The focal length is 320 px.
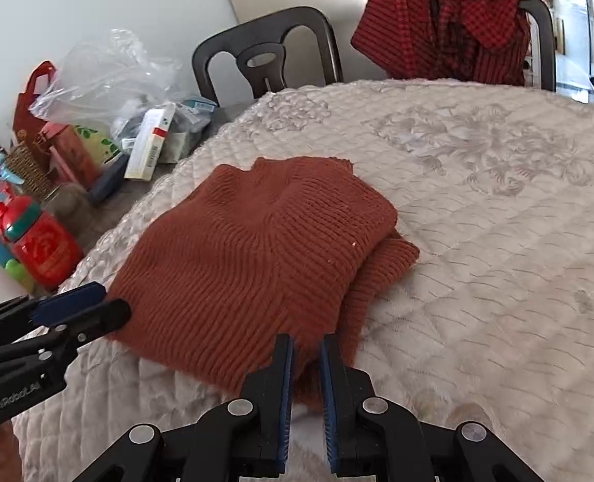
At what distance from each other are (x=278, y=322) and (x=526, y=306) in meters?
0.134

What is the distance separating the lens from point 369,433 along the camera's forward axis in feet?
0.214

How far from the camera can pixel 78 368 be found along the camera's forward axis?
20.6 centimetres

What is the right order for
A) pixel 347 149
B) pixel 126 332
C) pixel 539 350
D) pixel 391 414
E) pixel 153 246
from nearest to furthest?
pixel 391 414, pixel 539 350, pixel 126 332, pixel 153 246, pixel 347 149

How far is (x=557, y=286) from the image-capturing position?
0.139 meters

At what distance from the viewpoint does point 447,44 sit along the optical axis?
53.2cm

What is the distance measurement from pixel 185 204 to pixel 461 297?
20.9 centimetres

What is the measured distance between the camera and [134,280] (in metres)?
0.193

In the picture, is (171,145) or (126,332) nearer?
(126,332)

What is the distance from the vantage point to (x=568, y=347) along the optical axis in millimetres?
113

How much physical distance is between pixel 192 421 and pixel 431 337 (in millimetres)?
138

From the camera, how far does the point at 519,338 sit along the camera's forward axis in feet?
0.424

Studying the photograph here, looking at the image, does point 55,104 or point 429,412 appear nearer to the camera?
point 429,412

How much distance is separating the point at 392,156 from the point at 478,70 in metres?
0.466

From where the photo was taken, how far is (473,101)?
342mm

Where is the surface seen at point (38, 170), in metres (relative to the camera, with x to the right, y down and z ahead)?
(-0.554, -0.165, 0.509)

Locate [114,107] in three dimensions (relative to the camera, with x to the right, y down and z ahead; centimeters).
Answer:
(-29.8, -22.6, 43.2)

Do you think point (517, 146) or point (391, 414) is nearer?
point (391, 414)

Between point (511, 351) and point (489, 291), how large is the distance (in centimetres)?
4.0

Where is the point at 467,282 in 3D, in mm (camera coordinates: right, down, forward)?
(99, 22, 165)

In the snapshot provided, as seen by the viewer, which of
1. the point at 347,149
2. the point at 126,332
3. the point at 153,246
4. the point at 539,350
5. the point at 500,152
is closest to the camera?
the point at 539,350

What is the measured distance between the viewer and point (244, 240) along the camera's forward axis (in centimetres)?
18.3

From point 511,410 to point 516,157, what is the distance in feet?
0.742
